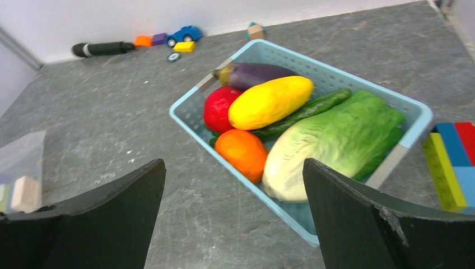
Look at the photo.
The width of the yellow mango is 0.052 meters.
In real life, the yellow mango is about 0.123 meters long.
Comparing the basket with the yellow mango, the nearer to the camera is the yellow mango.
